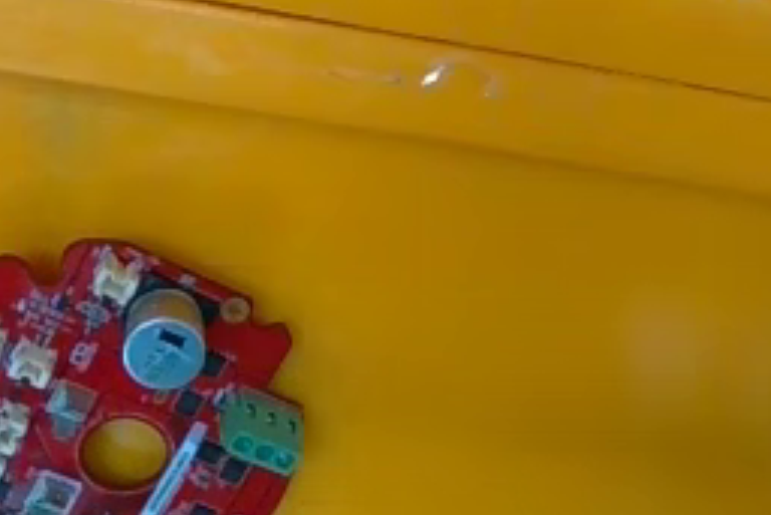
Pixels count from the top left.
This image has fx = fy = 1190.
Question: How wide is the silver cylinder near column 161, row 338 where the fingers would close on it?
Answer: 1.5 cm.

